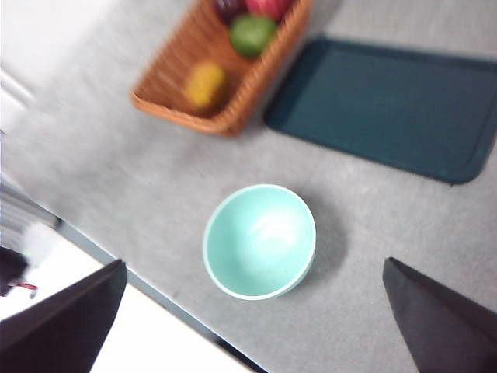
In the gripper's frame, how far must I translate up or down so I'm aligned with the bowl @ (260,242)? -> Down 0.136 m
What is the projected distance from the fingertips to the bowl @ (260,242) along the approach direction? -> Roughly 0.250 m
